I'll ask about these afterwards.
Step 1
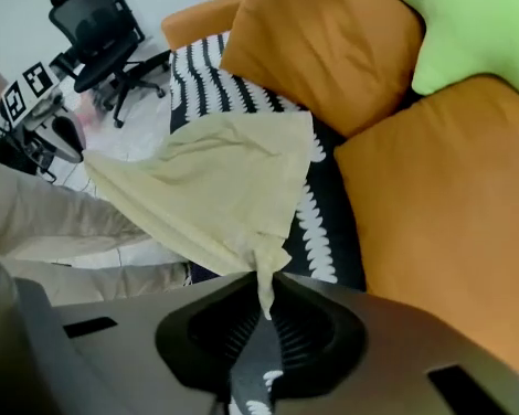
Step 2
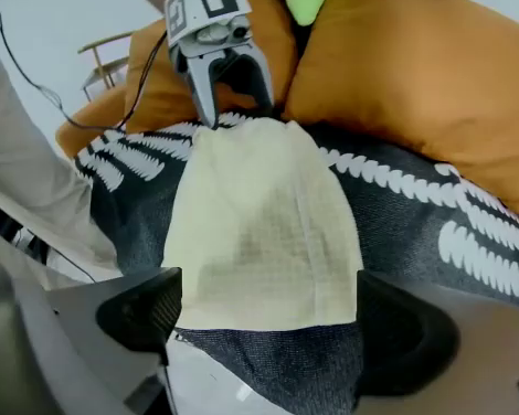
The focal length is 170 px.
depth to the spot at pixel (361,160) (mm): 191
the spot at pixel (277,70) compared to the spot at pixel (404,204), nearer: spot at pixel (404,204)
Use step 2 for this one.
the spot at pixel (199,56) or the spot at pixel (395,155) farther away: spot at pixel (395,155)
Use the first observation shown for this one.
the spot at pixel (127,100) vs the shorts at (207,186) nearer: shorts at (207,186)
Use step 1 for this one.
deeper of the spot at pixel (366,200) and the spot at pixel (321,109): spot at pixel (321,109)
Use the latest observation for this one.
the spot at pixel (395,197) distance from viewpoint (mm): 156
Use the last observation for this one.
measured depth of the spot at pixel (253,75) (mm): 191
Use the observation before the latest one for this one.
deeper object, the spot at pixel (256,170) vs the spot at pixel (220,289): spot at pixel (256,170)
